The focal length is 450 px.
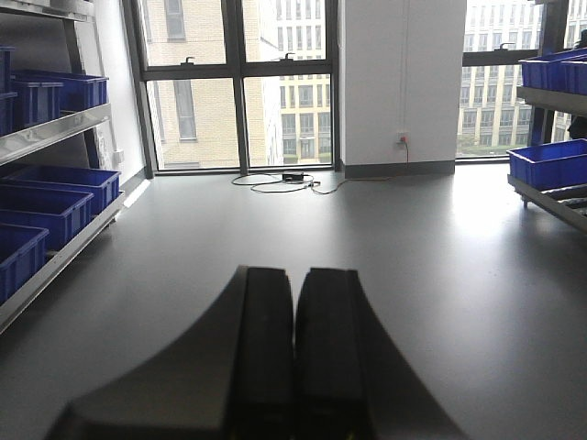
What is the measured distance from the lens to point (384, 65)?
126.84 inches

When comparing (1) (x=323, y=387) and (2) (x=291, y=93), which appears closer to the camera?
(1) (x=323, y=387)

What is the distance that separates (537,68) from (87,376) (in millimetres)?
2428

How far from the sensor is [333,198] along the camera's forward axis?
3.018m

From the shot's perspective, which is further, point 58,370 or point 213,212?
point 213,212

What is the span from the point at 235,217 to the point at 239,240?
350mm

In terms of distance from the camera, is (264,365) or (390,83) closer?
(264,365)

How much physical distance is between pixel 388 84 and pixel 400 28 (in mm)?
376

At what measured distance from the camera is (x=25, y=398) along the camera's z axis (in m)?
1.383

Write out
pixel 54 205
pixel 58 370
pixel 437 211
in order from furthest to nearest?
pixel 437 211
pixel 54 205
pixel 58 370

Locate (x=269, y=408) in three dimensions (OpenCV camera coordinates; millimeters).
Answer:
(-3, 35, 76)

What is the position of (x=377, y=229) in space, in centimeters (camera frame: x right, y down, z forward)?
(50.8, 16.7, 248.6)

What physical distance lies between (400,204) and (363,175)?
0.650 m

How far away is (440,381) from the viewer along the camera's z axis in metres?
1.372

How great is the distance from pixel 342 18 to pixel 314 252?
5.870 feet

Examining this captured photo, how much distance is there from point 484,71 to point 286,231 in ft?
7.163

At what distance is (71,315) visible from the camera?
5.931ft

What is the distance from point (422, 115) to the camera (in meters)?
3.326

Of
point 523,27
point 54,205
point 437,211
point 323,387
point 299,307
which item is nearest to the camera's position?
point 323,387

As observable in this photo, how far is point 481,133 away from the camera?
368.9 cm

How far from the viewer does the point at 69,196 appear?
2.098 metres

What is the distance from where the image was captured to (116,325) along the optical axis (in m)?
1.722

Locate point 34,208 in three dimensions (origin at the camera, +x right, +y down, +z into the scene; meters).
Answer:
(-1.142, 0.044, 2.090)
